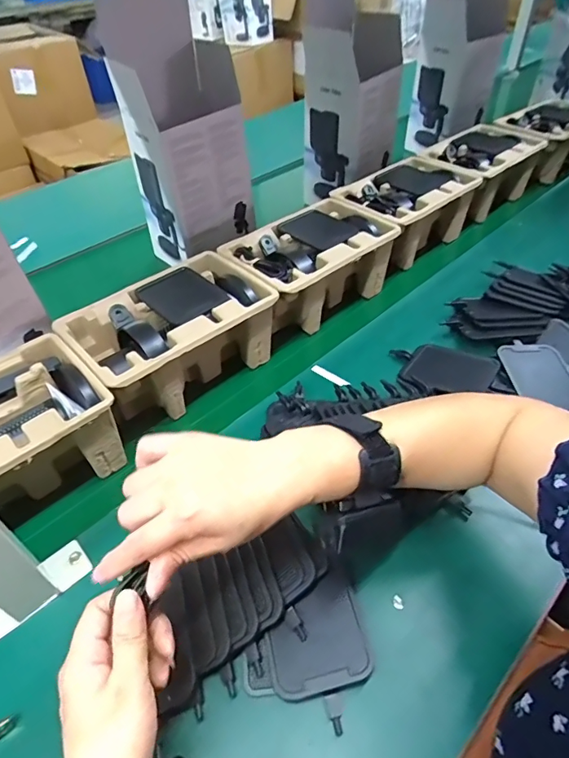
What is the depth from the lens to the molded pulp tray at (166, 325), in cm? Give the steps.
Opposite edges: (94, 373), (275, 289)
Physical span across the line of sight ≈ 24.8 cm
Span in the image = sqrt((275 - 94)^2 + (373 - 289)^2) = 200 px
Focal length ≈ 460 px
Depth = focal length * physical span / span in the image = 460 * 24.8 / 200 = 57.0 cm
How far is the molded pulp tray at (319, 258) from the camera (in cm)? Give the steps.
Opposite edges: (275, 304), (400, 226)
Physical span across the line of sight ≈ 21.5 cm
Span in the image = sqrt((400 - 275)^2 + (304 - 226)^2) = 147 px
Depth = focal length * physical span / span in the image = 460 * 21.5 / 147 = 67.3 cm
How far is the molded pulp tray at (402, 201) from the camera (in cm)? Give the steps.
Opposite edges: (392, 261), (481, 178)
Physical span across the line of sight ≈ 20.9 cm
Span in the image = sqrt((481 - 392)^2 + (261 - 178)^2) = 122 px
Depth = focal length * physical span / span in the image = 460 * 20.9 / 122 = 78.8 cm
